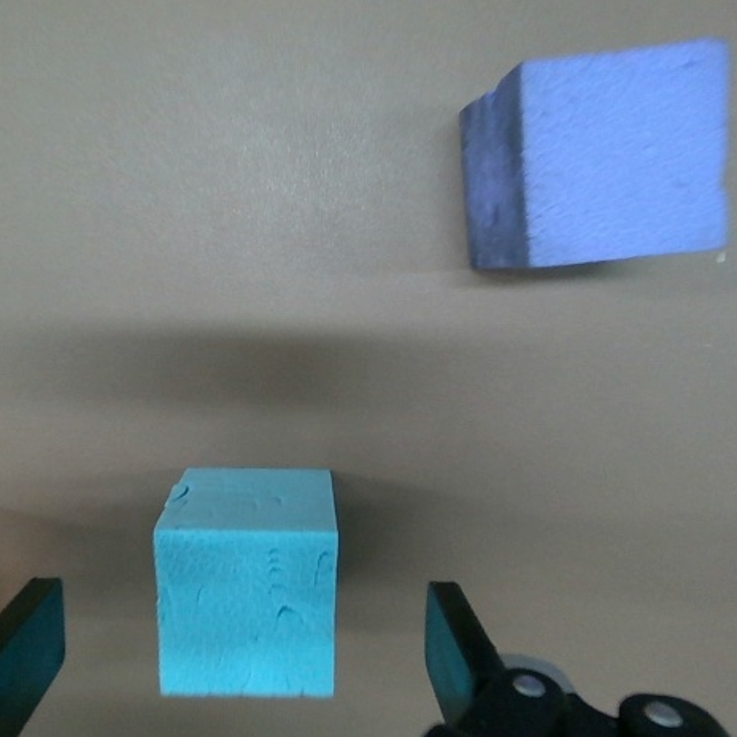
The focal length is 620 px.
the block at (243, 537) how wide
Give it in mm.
roughly 57 mm
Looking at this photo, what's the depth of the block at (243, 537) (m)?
roughly 0.194 m
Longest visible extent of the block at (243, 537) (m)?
roughly 0.080 m
